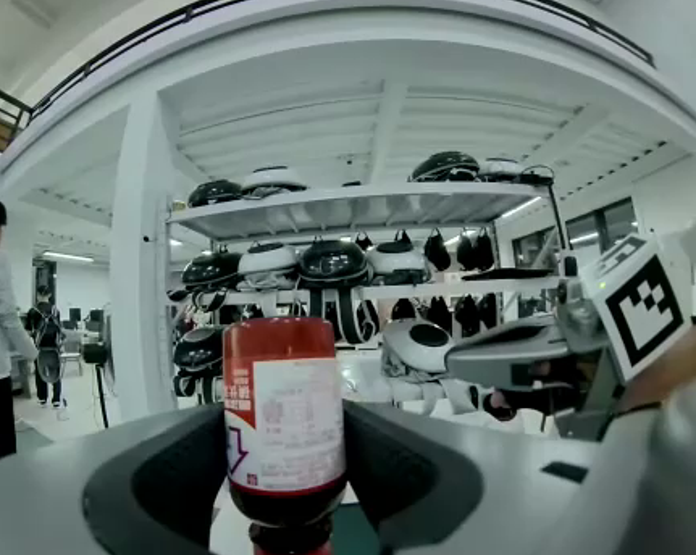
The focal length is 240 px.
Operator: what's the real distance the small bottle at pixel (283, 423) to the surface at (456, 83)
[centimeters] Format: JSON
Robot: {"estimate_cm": 218}
